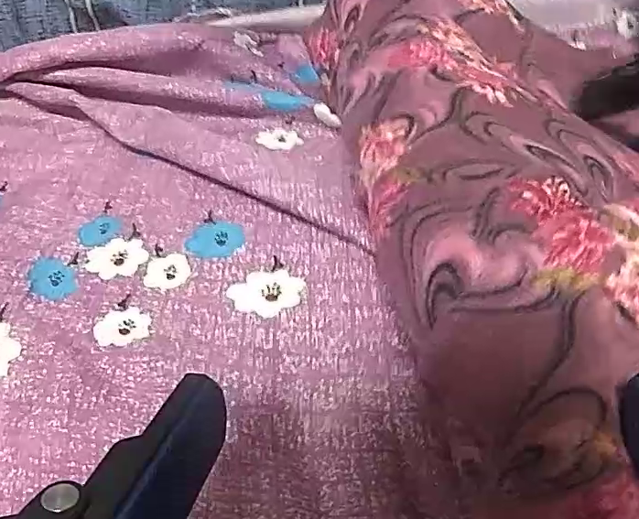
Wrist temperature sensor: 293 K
**Question:** camera to the spot at column 108, row 347 distance pls
A rough figure will do. Answer in a sentence.
**Answer:** The depth is 169 millimeters.

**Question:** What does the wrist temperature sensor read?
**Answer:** It reads 293 K.

**Question:** Distance between the spot at column 326, row 228 and the point at column 525, row 213 please
A rough figure will do. Tell me briefly.
**Answer:** Estimated: 90 millimeters.

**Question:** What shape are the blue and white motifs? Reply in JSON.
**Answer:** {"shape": "flower"}

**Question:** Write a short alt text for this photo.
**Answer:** A black gripper finger reaches over a pink fabric with blue and white flowers, beside a darker floral fabric.

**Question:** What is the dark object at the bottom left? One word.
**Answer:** Gripper

**Question:** Please tell me the depth of the point at column 525, row 213 as seen from the camera. A rough figure will do. Tell me briefly.
**Answer:** Approximately 137 millimeters.

